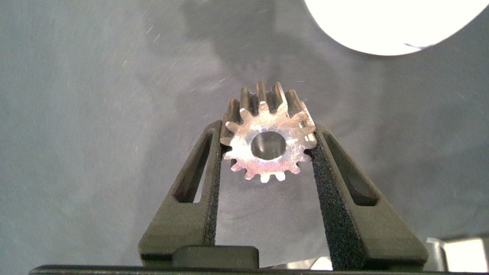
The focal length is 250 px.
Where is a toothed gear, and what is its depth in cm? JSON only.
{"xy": [269, 111], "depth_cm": 9.9}
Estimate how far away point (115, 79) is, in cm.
18.0
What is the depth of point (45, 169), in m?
0.213
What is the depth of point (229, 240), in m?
0.269
